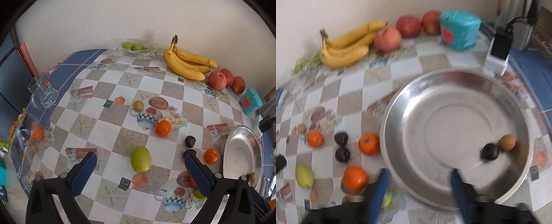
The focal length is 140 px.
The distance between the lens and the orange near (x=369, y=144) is 20.0 cm.
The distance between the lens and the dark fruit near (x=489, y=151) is 17.5 cm.
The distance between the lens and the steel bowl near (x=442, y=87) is 25.8 cm.
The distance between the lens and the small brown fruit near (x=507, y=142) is 17.5 cm.
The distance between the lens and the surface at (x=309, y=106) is 31.6 cm.
